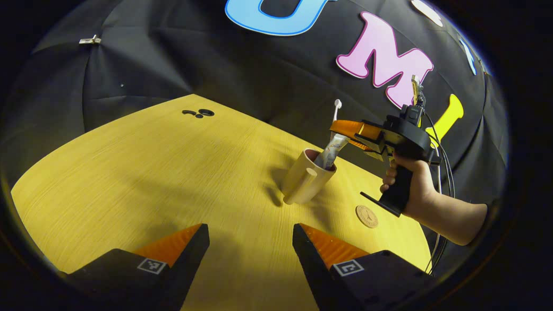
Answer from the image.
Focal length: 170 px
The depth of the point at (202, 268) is 14.4 cm.
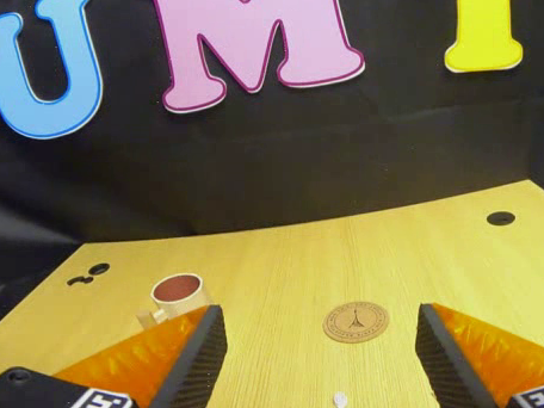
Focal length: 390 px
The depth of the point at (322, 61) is 60.6 cm.
